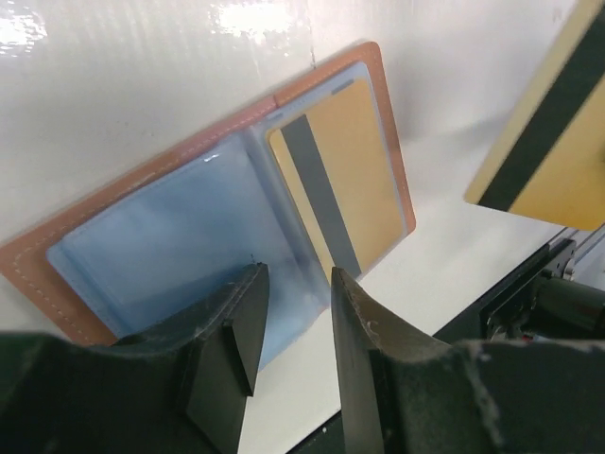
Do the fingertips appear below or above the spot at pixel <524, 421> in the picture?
Above
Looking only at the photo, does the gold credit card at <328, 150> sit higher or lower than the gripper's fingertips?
Higher
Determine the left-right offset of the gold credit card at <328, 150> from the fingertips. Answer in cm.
Right: 1.3 cm
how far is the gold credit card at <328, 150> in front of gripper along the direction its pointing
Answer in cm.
4.3 cm
